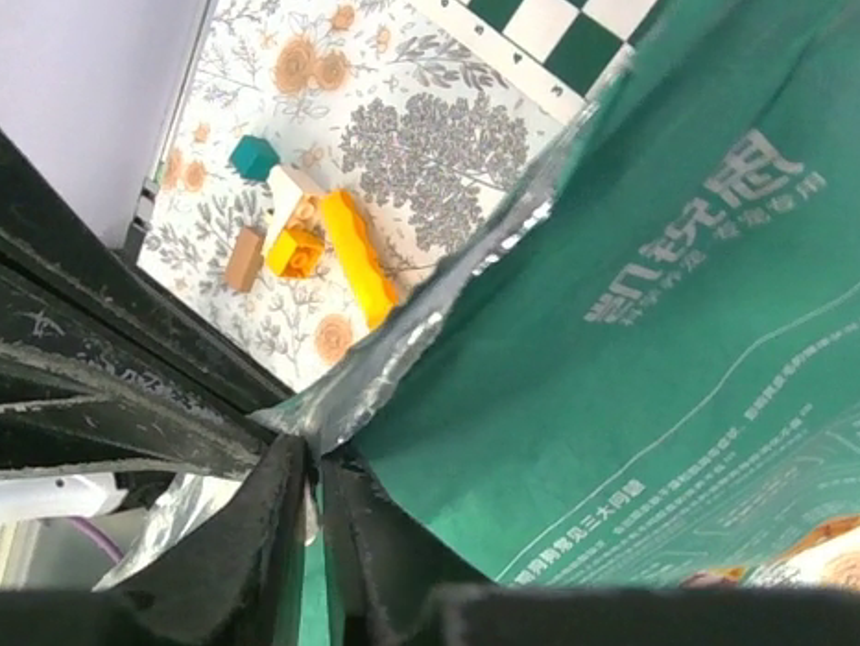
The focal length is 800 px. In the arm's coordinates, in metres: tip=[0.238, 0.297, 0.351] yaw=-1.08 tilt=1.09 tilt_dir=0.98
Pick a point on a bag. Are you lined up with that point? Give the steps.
Bag: pixel (763, 246)
Going straight down, the gripper lands at: (783, 392)
Error right in the image ≈ 0.067 m (as if seen from straight overhead; perspective puts the point's pixel left of the landing spot)
Error up in the image ≈ 0.034 m
Image right, in the arm's axes = (cos(yaw), sin(yaw)) = (cos(-1.08), sin(-1.08)) = (0.471, -0.882)
Image up, in the arm's axes = (-sin(yaw), cos(yaw)) = (0.882, 0.471)
Move = error right · image right + error up · image up = 0.067 · (0.471, -0.882) + 0.034 · (0.882, 0.471) = (0.062, -0.043) m
Target = tip + move = (0.238, 0.297) + (0.062, -0.043) = (0.300, 0.254) m
Distance to move = √(0.062² + (-0.043)²) = 0.075 m
Lined up (within 0.02 m)? 0.075 ≥ 0.02, so no
